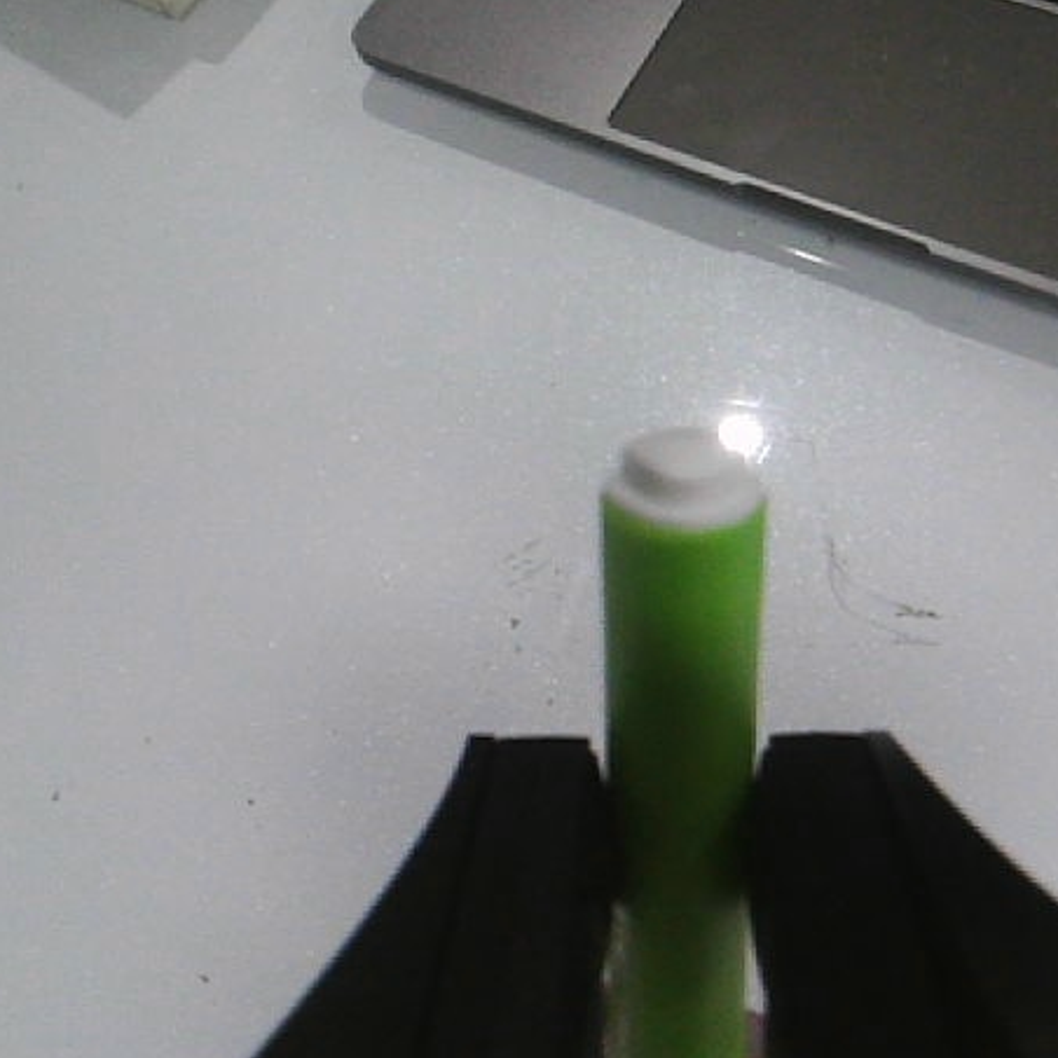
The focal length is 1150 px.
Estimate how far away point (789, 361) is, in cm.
29.4
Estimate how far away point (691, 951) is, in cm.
11.6
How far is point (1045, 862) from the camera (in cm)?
24.1
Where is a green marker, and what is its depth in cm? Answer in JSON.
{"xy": [686, 504], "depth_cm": 9.8}
